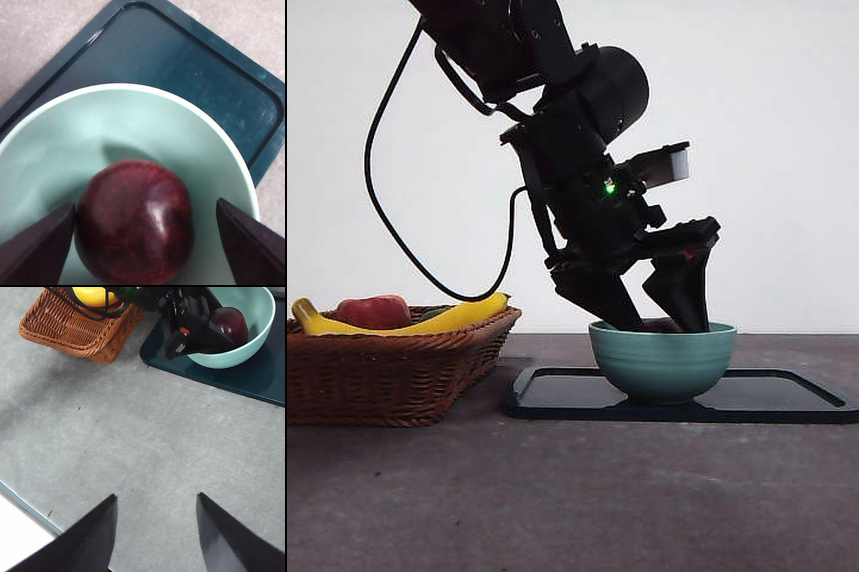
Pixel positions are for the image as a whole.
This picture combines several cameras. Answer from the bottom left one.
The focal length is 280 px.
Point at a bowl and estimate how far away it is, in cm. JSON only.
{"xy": [244, 348], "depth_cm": 30.7}
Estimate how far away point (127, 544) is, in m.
0.32
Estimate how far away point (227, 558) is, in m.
0.08
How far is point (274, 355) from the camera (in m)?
0.35
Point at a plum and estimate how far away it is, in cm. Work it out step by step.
Position in the image: (231, 323)
Edge pixels: (218, 308), (247, 338)
Apparent size = sqrt((247 - 218)^2 + (338 - 308)^2) = 42 px
Actual size: about 4.9 cm
Distance = focal length * actual size / apparent size = 280 * 4.9 / 42 = 32.7 cm
